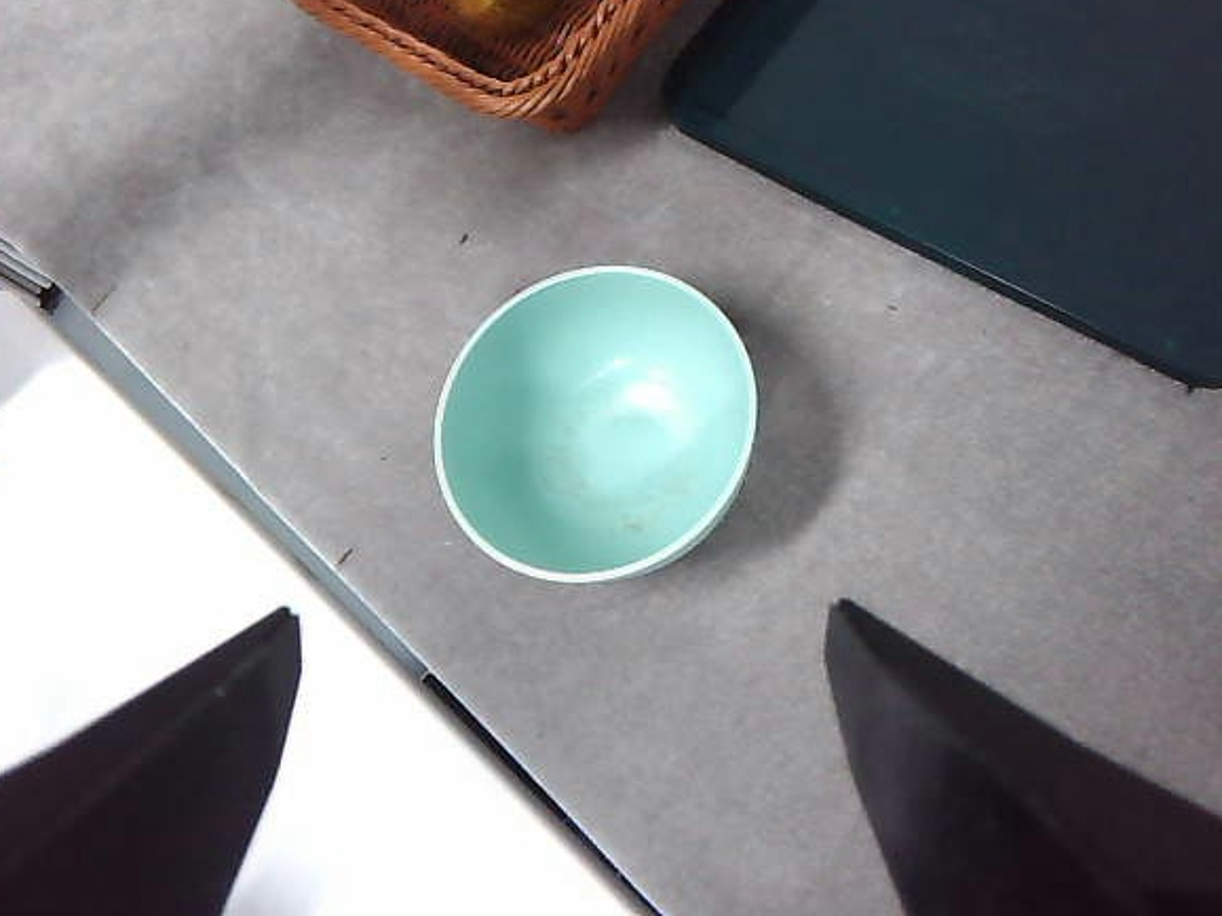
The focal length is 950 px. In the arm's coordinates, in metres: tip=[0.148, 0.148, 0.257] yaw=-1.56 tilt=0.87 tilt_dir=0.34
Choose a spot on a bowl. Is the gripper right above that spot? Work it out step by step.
Bowl: pixel (596, 421)
Spot straight below the gripper: (807, 776)
Error right in the image ≈ -0.071 m
Error up in the image ≈ 0.137 m
Image right, in the arm's axes = (cos(yaw), sin(yaw)) = (cos(-1.56), sin(-1.56)) = (0.011, -1.000)
Image up, in the arm's axes = (-sin(yaw), cos(yaw)) = (1.000, 0.011)
Move = error right · image right + error up · image up = -0.071 · (0.011, -1.000) + 0.137 · (1.000, 0.011) = (0.136, 0.073) m
Target = tip + move = (0.148, 0.148) + (0.136, 0.073) = (0.284, 0.221) m
Distance to move = √(0.136² + 0.073²) = 0.154 m
Lined up (within 0.02 m)? 0.154 ≥ 0.02, so no
